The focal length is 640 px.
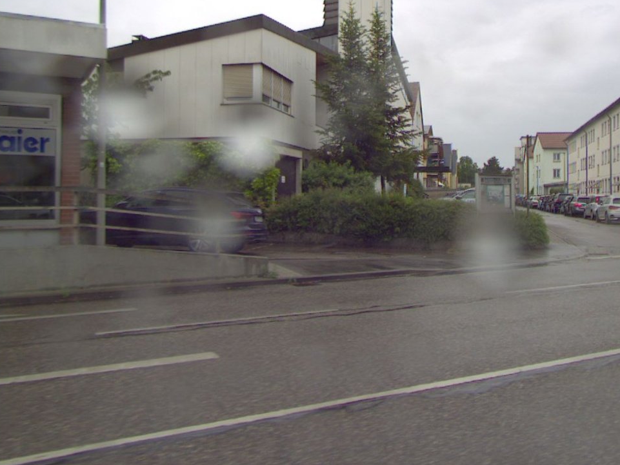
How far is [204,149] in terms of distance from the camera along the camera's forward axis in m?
19.3

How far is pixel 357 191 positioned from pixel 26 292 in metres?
10.1

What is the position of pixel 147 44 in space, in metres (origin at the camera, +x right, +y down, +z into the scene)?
(-5.94, -6.60, 22.89)

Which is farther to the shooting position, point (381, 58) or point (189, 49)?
point (381, 58)

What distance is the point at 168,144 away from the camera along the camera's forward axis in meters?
19.5

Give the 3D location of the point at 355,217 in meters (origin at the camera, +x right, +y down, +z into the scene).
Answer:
(1.27, -0.40, 17.68)

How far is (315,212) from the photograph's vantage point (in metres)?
18.0

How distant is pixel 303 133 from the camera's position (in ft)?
91.0

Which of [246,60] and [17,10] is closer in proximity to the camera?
[17,10]

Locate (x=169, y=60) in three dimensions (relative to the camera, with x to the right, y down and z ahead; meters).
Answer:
(-5.12, -5.99, 22.78)

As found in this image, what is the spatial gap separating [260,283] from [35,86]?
5271 millimetres

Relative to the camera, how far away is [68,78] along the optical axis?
11538 mm

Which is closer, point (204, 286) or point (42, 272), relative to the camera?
point (42, 272)

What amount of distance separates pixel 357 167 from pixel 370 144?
1153 mm

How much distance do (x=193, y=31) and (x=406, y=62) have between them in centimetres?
1111

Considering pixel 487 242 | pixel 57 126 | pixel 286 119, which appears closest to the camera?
pixel 57 126

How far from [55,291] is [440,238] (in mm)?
10441

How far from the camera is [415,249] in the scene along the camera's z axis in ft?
51.9

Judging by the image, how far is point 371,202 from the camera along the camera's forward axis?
17521 mm

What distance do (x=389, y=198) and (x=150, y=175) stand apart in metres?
7.61

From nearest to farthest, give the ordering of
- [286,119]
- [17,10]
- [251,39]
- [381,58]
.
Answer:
[17,10] < [251,39] < [286,119] < [381,58]

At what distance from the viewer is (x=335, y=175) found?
22.0 m

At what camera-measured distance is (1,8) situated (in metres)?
9.72
